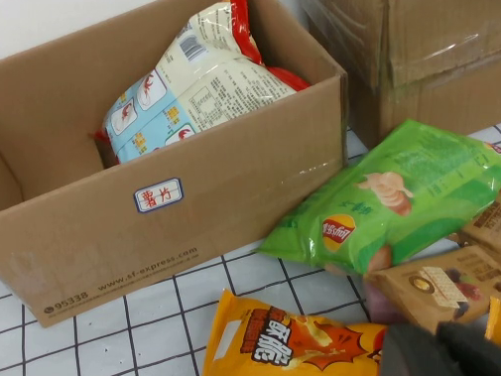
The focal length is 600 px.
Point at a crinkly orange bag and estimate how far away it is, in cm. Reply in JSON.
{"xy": [294, 363], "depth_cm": 39.5}
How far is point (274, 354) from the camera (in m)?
0.405
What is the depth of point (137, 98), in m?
0.590
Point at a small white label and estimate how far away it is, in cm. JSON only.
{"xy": [158, 194], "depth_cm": 47.4}
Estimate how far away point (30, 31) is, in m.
0.594
